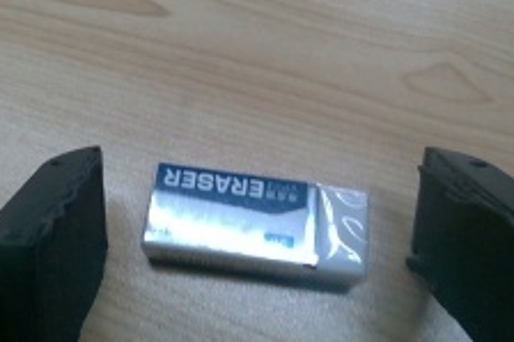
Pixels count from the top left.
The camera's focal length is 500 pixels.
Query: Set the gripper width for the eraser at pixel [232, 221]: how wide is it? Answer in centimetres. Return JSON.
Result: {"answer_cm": 1.8}
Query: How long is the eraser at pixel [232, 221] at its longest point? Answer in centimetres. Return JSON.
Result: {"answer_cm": 4.2}
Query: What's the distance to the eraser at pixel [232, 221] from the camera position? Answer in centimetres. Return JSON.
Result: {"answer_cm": 9.7}
